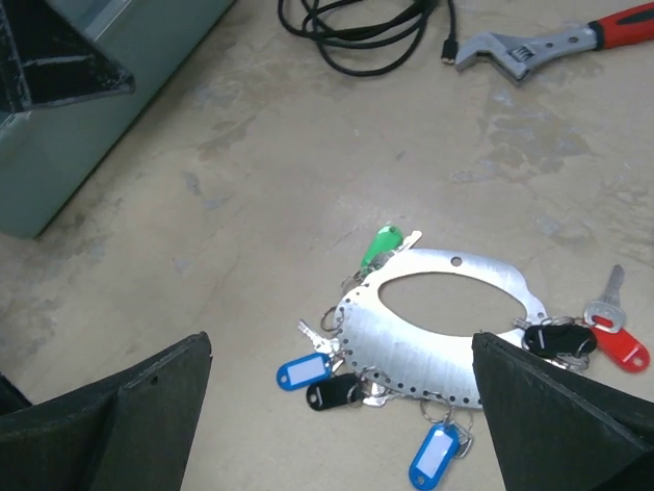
<question>When the wrist drifts left in the image from above the red-tagged key at (x=622, y=347), is it going away from or toward the dark-tagged key at (x=334, y=392)? Format: JSON</question>
<answer>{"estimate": "toward"}</answer>
<question>Suppose the red-tagged key at (x=622, y=347) is to be moved into the dark-tagged key at (x=334, y=392)'s column of the photo. Is the needed shift toward the right? Format: JSON</question>
<answer>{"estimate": "no"}</answer>
